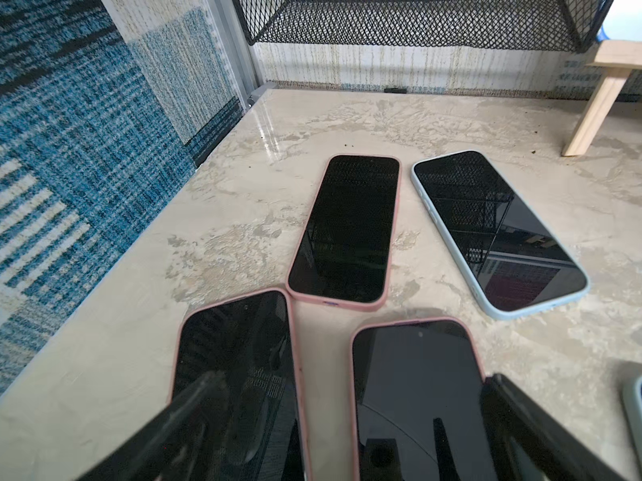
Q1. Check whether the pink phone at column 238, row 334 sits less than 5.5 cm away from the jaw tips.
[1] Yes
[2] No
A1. [2] No

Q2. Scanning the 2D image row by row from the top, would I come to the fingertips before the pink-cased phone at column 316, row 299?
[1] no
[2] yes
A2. [1] no

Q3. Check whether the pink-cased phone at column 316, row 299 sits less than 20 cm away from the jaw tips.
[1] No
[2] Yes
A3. [2] Yes

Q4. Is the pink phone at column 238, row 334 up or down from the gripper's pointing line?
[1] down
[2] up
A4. [1] down

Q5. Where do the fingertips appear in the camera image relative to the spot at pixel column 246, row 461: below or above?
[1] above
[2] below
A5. [1] above

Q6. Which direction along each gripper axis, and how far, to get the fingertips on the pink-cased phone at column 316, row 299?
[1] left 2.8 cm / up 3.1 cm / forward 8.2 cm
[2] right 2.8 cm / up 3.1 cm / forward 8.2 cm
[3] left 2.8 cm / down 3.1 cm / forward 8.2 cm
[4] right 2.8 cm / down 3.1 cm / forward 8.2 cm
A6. [3] left 2.8 cm / down 3.1 cm / forward 8.2 cm

